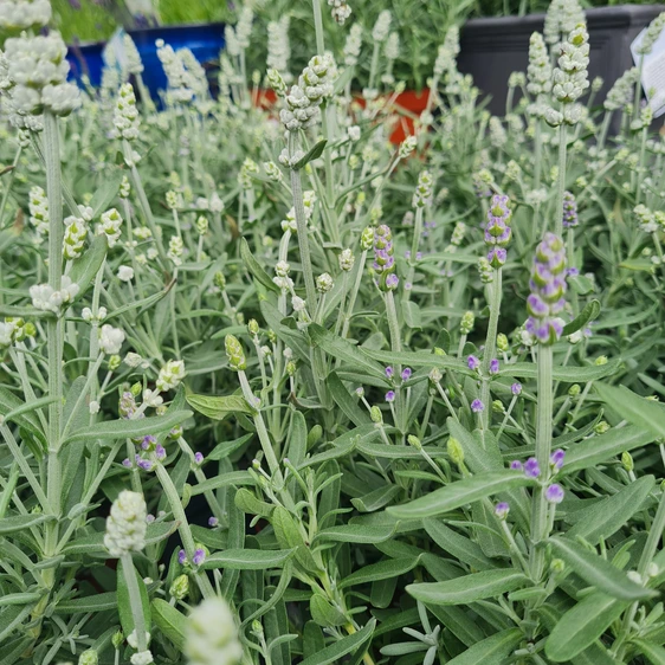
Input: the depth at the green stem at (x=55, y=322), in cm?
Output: ~45.4 centimeters
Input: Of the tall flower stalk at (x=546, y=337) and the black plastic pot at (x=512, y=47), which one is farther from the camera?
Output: The black plastic pot
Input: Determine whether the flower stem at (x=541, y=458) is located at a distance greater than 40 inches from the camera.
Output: No
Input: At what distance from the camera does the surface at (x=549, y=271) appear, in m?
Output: ~0.401 meters
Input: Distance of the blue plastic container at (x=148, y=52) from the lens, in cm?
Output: ~118.4 centimeters
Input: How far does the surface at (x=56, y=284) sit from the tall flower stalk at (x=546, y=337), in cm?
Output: ~20.1 centimeters
